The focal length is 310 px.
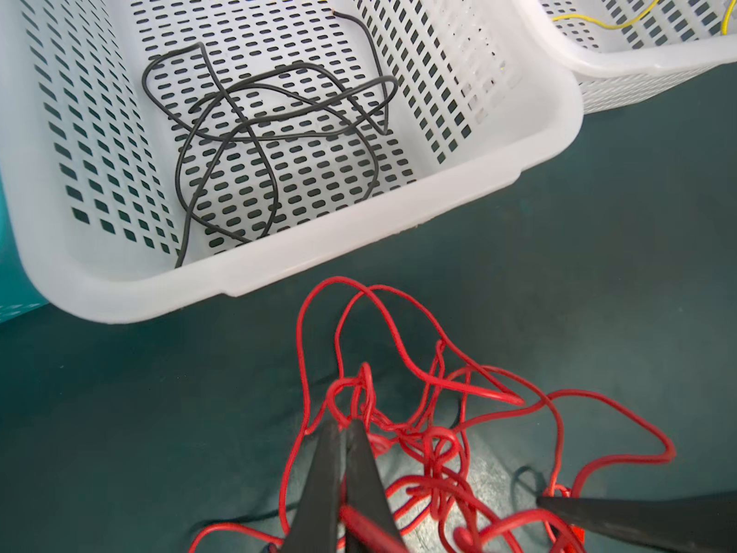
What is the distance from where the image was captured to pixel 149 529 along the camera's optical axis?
170mm

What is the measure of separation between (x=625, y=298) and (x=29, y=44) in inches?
16.29

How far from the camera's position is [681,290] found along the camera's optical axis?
11.43 inches

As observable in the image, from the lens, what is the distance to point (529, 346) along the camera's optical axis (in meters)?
0.248

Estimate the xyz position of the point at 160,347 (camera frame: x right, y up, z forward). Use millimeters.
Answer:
(-137, -43, 192)

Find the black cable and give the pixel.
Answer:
(236, 113)

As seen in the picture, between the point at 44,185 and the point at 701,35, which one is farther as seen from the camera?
the point at 701,35

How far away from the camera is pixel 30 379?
0.172 metres

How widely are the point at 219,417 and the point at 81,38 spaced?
0.237 m

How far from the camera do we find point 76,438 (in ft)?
0.561

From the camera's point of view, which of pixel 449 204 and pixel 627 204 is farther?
pixel 627 204

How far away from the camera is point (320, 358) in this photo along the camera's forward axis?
213 millimetres

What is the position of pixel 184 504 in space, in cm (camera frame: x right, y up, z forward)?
(-10.9, -12.5, 17.7)

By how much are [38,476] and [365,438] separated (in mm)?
214

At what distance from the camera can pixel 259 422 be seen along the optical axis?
0.195 metres

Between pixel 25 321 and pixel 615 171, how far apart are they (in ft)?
1.580

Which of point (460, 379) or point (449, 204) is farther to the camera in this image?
point (460, 379)

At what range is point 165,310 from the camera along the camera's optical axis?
0.106 m
